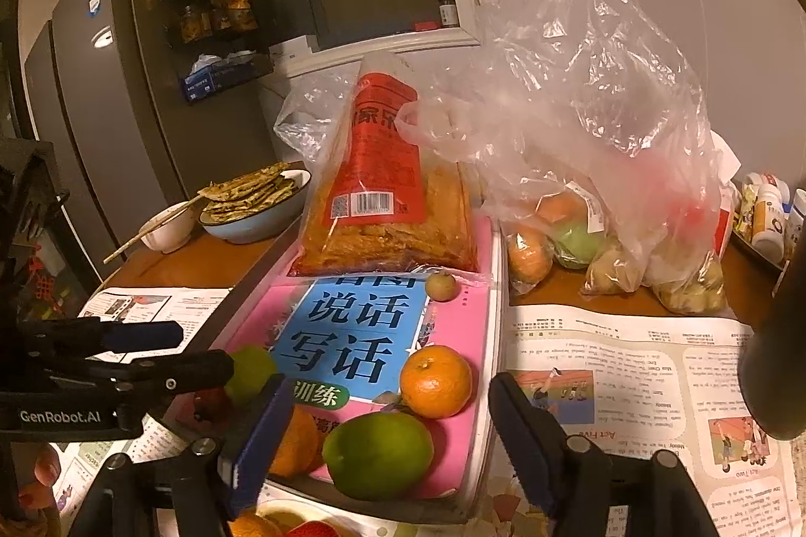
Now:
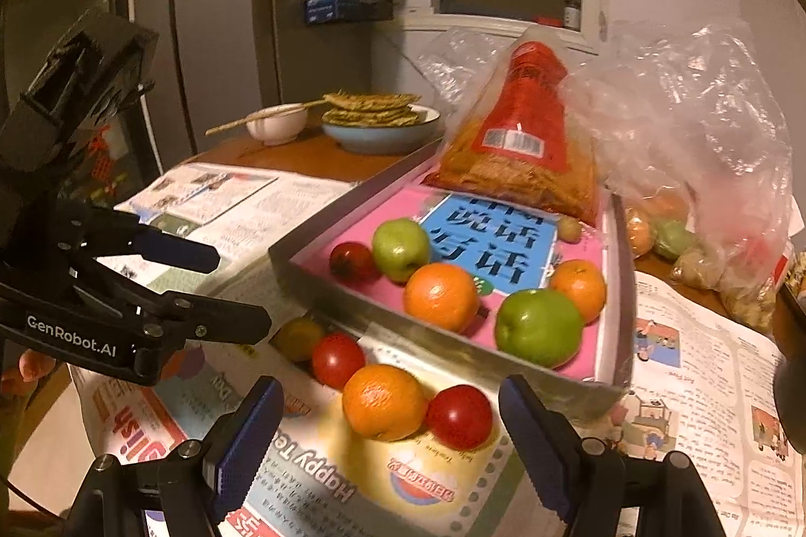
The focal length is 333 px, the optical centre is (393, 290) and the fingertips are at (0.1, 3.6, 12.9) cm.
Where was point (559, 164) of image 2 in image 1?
[416, 213]
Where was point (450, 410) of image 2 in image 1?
out of view
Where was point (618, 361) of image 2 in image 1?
[484, 459]
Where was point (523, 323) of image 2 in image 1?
[343, 463]
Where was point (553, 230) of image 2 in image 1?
[424, 292]
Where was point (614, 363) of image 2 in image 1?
[482, 461]
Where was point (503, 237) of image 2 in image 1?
[366, 321]
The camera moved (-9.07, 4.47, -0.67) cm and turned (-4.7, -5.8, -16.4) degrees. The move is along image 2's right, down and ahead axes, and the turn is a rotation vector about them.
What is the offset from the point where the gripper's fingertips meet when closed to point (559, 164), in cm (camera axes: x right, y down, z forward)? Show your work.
Match in image 1: (416, 213)
Lens distortion: too large to triangulate
Estimated depth ≈ 27.2 cm
Right of the camera ≈ 15.8 cm
Down from the camera ≈ -12.0 cm
Offset = (right, down, depth) - fingertips = (15.8, -12.0, 27.2) - (0.1, 3.6, 12.9) = (15.7, -15.6, 14.3) cm
Would the fingertips close on that exact spot? no
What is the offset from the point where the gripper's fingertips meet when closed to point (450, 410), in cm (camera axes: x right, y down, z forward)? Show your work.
Match in image 1: out of view, so can't triangulate
Estimated depth ≈ 13.9 cm
Right of the camera ≈ 2.5 cm
Down from the camera ≈ 5.3 cm
Offset = (right, down, depth) - fingertips = (2.5, 5.3, 13.9) - (0.1, 3.6, 12.9) = (2.4, 1.7, 1.0) cm
Would the fingertips close on that exact spot? no
